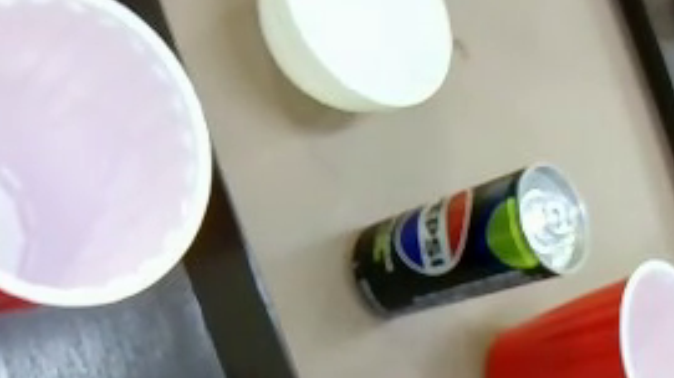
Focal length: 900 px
**Question:** Looking at the picture, what's the actual width of the dark can at (516,227)?
**Answer:** About 5.0 cm across.

**Question:** Tell me the distance between the white bowl at (356,26) and the dark can at (516,227).
**Answer:** About 15.7 cm, straight-line.

